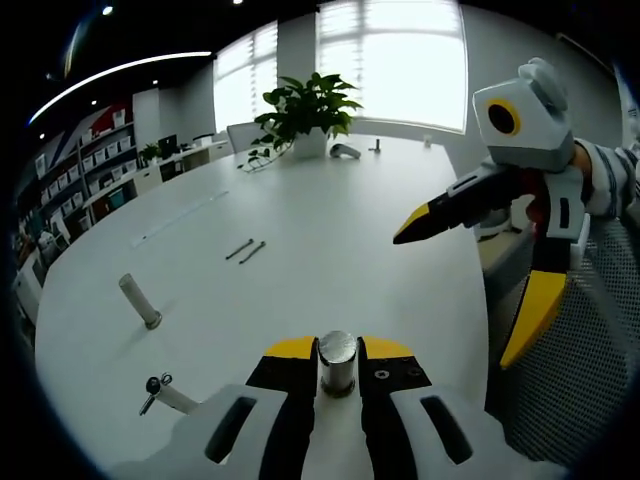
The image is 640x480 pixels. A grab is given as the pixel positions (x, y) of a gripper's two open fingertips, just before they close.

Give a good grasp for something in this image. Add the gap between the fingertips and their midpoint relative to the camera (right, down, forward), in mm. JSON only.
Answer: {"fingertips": [[306, 366], [370, 367]], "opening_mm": 40, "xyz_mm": [3, 77, 116]}

